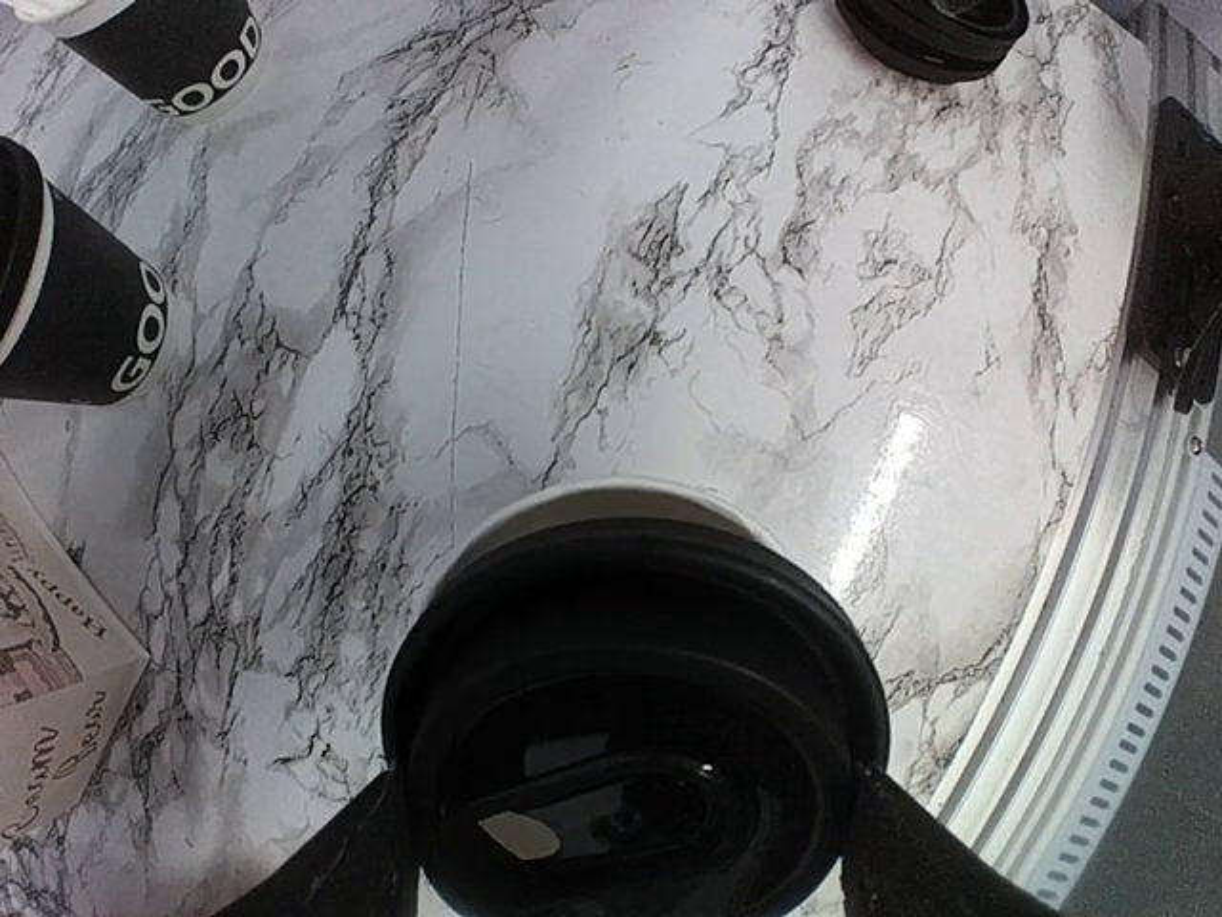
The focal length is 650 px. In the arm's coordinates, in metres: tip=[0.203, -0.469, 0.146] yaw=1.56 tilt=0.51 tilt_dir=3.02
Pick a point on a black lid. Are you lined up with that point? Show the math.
Black lid: at (642, 709)
Going straight down, the gripper lands at: (629, 807)
Error right in the picture ≈ 0.002 m
Error up in the picture ≈ 0.019 m
Picture right, in the arm's axes = (cos(yaw), sin(yaw)) = (cos(1.56), sin(1.56)) = (0.011, 1.000)
Picture up, in the arm's axes = (-sin(yaw), cos(yaw)) = (-1.000, 0.011)
Move = error right * picture right + error up * picture up = 0.002 * (0.011, 1.000) + 0.019 * (-1.000, 0.011) = (-0.019, 0.002) m
New position = tip + move = (0.203, -0.469) + (-0.019, 0.002) = (0.184, -0.467) m
Length of the move = sqrt((-0.019)^2 + 0.002^2) = 0.019 m
Lined up (within 0.02 m)? 0.019 < 0.02, so yes
